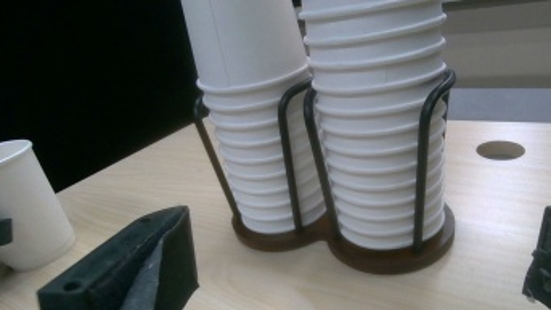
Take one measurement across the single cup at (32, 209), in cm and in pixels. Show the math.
Real size ~ 11.6 cm
Edges: (32, 150), (32, 269)
Size in the image = 269 - 150 = 119 px
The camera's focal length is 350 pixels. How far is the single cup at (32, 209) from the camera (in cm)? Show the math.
Depth = focal length * real size / size in the image = 350 * 11.6 / 119 = 34.1 cm
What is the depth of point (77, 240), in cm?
37.7
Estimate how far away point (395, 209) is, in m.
0.237
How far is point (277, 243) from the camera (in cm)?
29.8
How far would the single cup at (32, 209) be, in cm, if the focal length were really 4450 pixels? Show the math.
Depth = focal length * real size / size in the image = 4450 * 11.6 / 119 = 433.8 cm
